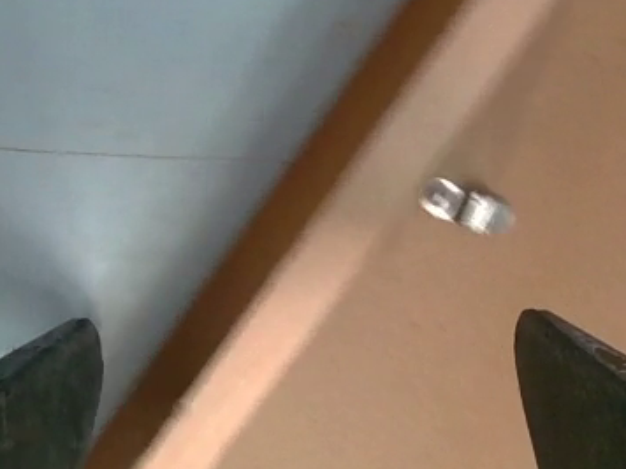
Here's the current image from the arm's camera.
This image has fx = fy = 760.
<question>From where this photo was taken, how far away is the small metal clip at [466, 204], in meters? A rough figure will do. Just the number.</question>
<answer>0.17</answer>
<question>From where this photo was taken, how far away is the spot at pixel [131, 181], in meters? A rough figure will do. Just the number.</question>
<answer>0.14</answer>
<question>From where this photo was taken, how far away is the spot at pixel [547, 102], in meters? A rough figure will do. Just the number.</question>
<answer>0.17</answer>
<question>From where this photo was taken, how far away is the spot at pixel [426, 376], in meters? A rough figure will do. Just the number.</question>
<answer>0.18</answer>
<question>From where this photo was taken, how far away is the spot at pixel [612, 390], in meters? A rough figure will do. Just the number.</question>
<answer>0.10</answer>
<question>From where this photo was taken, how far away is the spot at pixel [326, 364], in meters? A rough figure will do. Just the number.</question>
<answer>0.17</answer>
